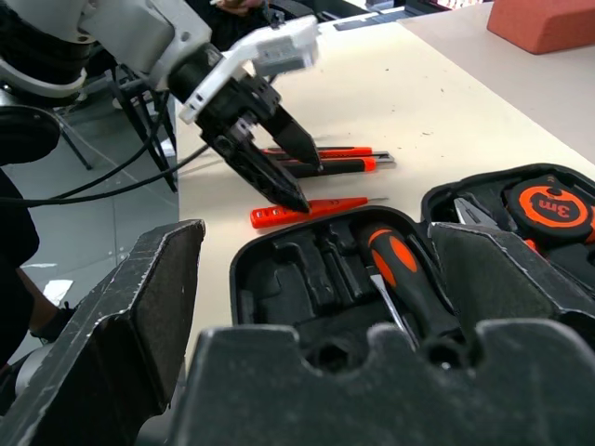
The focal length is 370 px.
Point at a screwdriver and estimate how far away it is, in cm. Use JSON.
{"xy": [265, 217], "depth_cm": 29.9}
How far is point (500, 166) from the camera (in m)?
0.326
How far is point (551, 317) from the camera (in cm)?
5.9
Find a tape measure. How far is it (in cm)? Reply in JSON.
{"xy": [546, 209], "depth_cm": 25.7}
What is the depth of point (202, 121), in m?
0.264
